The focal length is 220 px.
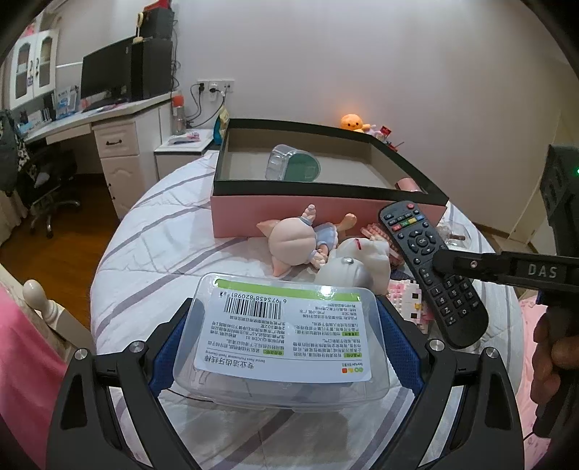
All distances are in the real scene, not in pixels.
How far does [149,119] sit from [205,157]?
93.0 centimetres

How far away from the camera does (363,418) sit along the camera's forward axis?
0.320ft

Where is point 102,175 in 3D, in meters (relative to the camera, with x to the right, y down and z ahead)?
(-1.666, -0.573, 1.485)

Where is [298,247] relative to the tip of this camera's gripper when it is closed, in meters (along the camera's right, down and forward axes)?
(0.012, -0.027, 0.044)

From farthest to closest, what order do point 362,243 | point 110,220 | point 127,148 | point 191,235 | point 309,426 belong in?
point 110,220 > point 127,148 > point 191,235 > point 362,243 > point 309,426

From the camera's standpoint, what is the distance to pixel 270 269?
18.3cm

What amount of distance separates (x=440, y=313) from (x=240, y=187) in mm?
186

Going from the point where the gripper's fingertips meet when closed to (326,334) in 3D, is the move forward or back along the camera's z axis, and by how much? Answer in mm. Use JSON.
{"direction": "back", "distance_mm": 43}

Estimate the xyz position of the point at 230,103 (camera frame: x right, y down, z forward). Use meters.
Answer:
(-0.340, -0.852, 1.199)

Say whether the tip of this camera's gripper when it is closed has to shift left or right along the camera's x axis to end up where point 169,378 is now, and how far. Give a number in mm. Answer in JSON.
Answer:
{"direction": "left", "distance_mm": 44}

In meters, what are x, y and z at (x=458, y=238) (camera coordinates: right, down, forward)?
(0.242, 0.000, 0.241)

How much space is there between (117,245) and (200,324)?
0.518 feet

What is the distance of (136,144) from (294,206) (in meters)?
1.07

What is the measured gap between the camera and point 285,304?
3.81 inches

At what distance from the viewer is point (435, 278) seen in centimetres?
14.6

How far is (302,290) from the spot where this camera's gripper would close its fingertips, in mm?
30

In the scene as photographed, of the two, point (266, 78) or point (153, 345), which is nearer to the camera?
point (153, 345)

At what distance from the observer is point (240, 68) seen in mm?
1052

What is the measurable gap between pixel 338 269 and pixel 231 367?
0.296 feet

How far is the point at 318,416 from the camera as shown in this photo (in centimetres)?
9.9

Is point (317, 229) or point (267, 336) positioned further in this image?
point (317, 229)

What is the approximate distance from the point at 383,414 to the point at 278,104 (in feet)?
4.81

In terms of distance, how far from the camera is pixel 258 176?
293mm

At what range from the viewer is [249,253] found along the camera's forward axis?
19.2 cm

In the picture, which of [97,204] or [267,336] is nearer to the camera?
[267,336]

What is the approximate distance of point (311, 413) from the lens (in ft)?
0.33

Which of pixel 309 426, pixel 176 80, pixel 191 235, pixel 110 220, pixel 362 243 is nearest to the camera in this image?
pixel 309 426
